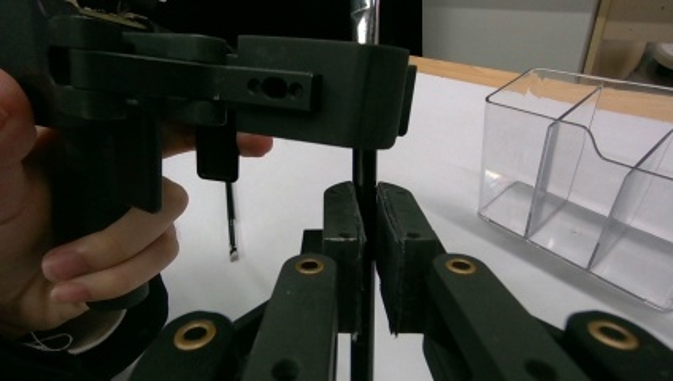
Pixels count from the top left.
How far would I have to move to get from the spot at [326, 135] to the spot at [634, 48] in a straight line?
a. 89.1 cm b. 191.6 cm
b
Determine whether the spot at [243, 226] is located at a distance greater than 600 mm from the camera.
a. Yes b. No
b
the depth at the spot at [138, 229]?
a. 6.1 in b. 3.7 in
a
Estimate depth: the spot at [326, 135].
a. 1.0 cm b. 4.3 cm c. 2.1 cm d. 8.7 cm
d
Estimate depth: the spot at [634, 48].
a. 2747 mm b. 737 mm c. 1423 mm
c
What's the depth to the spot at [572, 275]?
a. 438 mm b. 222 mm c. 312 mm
b
